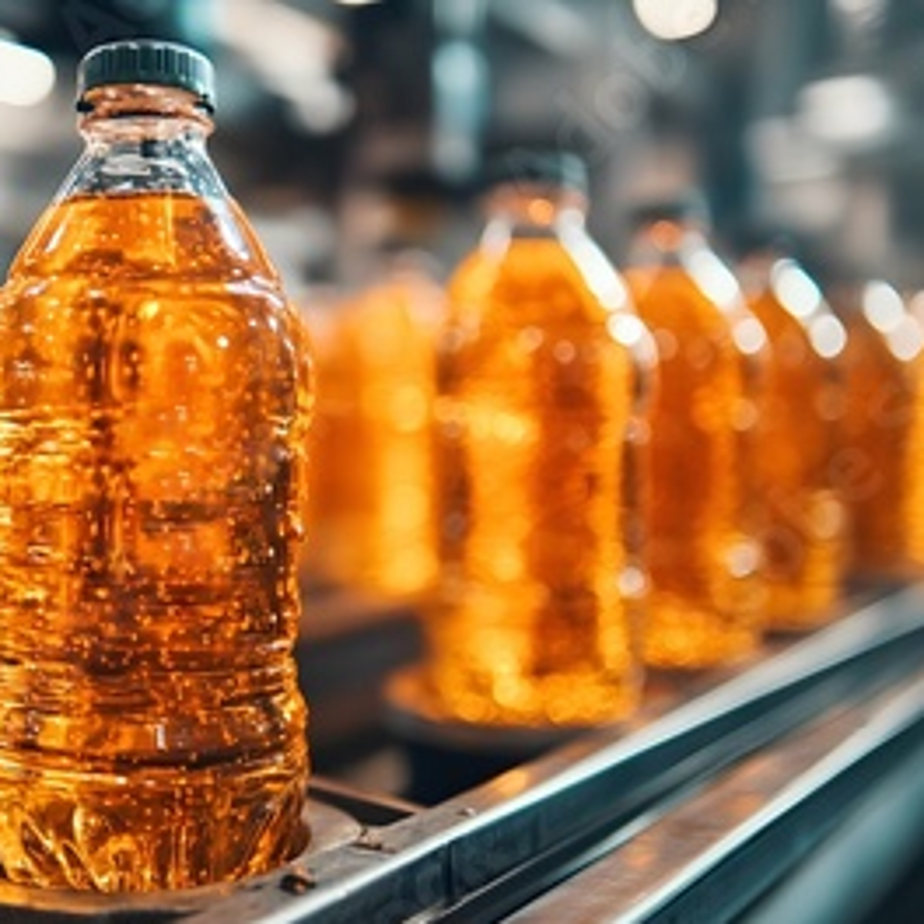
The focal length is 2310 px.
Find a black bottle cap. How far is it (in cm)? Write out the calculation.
Pixel: (148, 68)
Opposite edges: (78, 68), (215, 75)
Size in the image = sqrt((215 - 78)^2 + (75 - 68)^2) = 137 px
Real size ≈ 3.2 cm
Depth = focal length * real size / size in the image = 2310 * 3.2 / 137 = 54.0 cm
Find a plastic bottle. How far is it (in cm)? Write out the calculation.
Pixel: (141, 512)
Opposite edges: (141, 43), (141, 890)
Size in the image = 890 - 43 = 847 px
Real size ≈ 21.0 cm
Depth = focal length * real size / size in the image = 2310 * 21.0 / 847 = 57.3 cm
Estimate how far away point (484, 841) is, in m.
0.568
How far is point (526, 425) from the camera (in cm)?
82.3
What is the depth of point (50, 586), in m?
0.574
